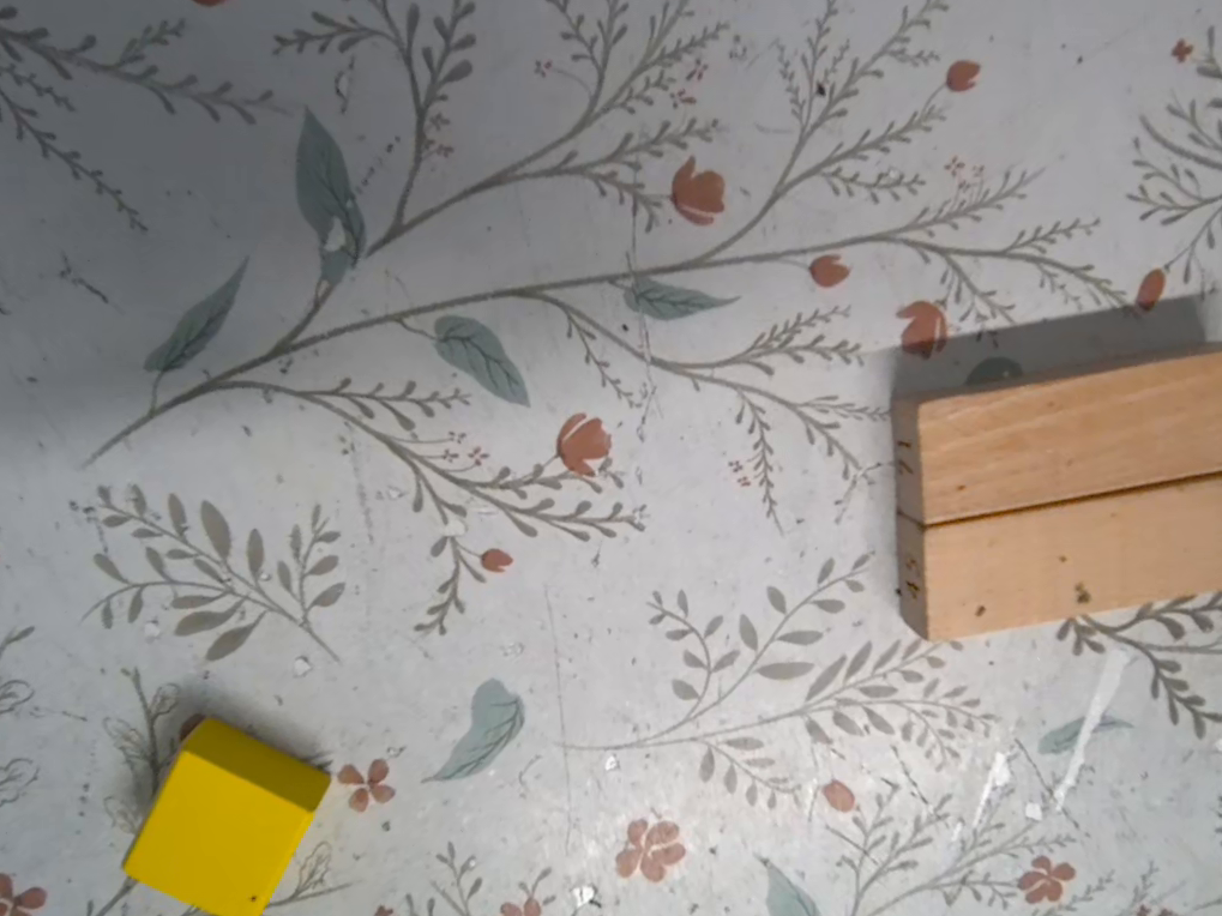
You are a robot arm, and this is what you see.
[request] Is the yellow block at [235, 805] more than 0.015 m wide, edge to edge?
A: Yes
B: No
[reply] A: Yes
